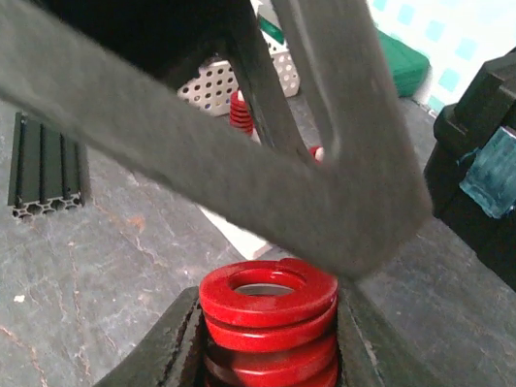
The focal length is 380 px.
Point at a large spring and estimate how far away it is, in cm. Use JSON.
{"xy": [268, 309], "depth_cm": 7.3}
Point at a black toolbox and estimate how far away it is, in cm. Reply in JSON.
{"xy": [499, 167], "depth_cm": 30.9}
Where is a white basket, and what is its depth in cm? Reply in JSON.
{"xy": [208, 92], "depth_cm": 46.2}
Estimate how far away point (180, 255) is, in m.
0.34
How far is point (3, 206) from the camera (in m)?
0.36
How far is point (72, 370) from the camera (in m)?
0.27
